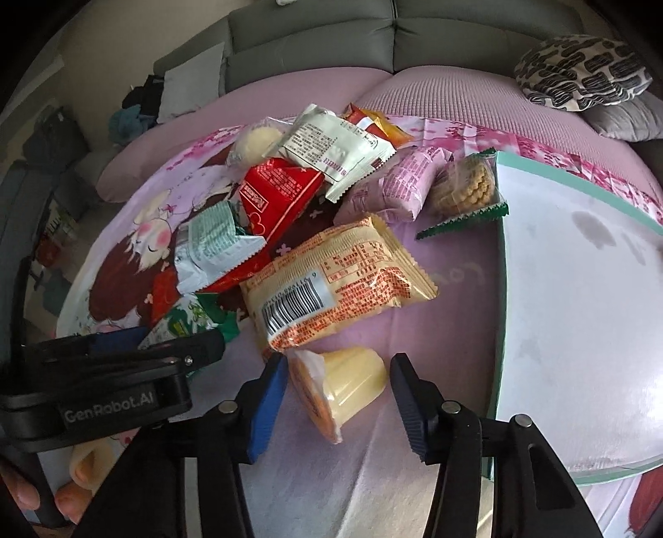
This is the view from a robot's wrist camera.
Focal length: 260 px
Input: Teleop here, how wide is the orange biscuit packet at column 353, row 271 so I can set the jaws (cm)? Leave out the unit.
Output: 5.2
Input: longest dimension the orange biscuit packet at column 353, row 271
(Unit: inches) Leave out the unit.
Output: 3.6
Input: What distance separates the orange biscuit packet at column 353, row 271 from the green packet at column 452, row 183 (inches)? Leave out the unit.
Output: 4.1
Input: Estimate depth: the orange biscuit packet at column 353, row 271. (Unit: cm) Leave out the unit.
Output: 12.0
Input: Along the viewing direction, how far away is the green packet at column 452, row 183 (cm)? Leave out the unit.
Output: 15.4
